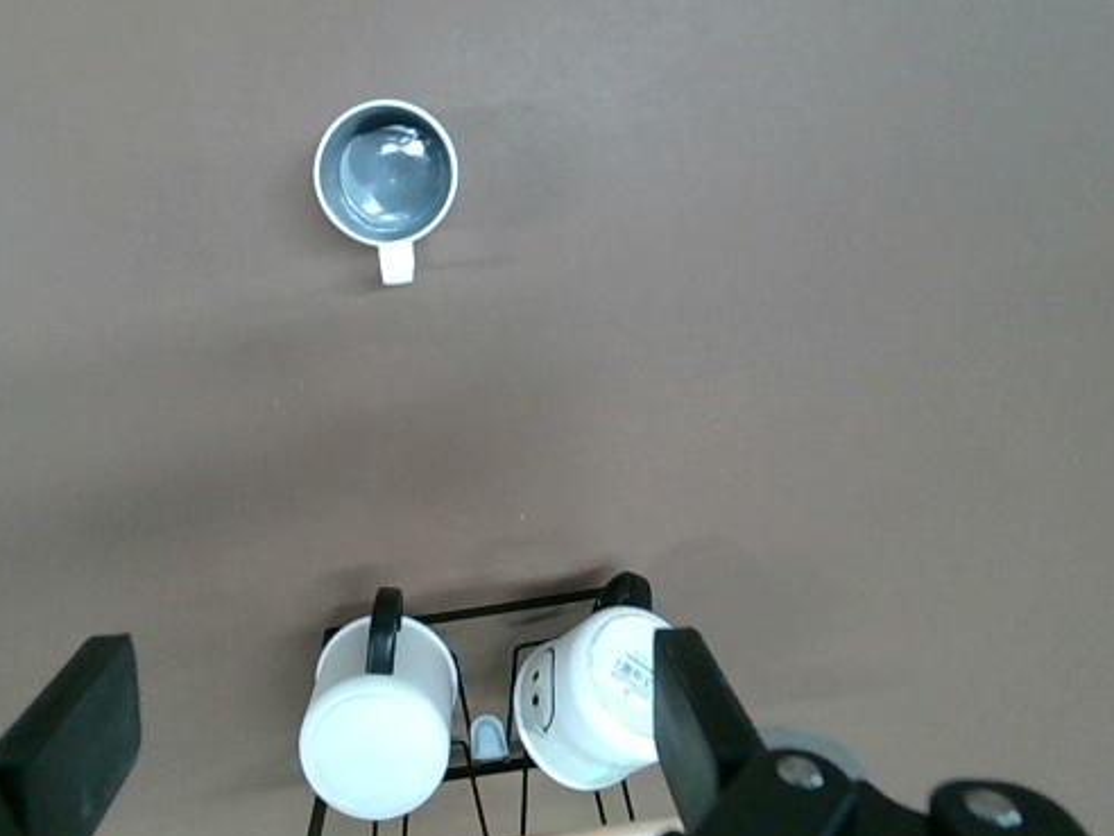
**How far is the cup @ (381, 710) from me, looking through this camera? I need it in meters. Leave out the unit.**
0.494

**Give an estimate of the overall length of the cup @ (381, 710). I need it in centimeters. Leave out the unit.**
11.8

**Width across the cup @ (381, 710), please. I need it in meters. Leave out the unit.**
0.080

